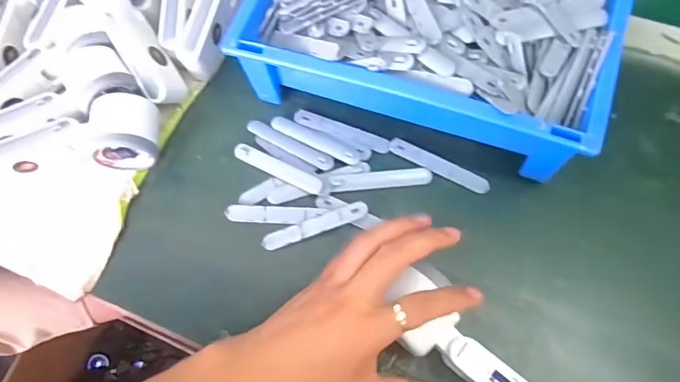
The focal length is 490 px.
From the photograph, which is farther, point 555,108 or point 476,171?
point 476,171

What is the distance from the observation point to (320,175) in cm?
43.9

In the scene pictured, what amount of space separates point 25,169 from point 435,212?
0.37 meters

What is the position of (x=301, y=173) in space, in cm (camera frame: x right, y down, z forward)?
(-3.5, -1.6, 44.2)

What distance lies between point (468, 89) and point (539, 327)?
0.20 metres

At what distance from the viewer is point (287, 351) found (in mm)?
331

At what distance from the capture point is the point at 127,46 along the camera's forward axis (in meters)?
0.45

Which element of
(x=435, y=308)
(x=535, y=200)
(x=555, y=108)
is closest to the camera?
(x=435, y=308)

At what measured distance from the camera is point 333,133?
46.0 centimetres

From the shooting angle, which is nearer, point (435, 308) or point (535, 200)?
point (435, 308)

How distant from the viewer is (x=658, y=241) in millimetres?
414

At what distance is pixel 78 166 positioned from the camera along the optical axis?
44.9cm

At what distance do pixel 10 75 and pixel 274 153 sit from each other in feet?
0.86

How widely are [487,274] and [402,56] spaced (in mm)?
193

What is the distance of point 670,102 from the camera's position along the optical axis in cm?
45.3

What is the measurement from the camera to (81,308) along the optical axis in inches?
24.80

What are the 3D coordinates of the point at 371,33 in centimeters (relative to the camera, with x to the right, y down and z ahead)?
(2.6, -13.0, 40.2)

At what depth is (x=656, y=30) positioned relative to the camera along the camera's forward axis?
48.6 cm

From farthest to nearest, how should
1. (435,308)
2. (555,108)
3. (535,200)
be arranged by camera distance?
(535,200)
(555,108)
(435,308)

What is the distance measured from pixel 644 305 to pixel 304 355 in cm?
28.5

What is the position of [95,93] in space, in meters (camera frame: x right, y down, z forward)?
(-0.222, -0.088, 0.441)

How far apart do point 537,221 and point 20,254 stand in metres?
0.46

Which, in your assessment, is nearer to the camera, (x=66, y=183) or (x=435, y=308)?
(x=435, y=308)
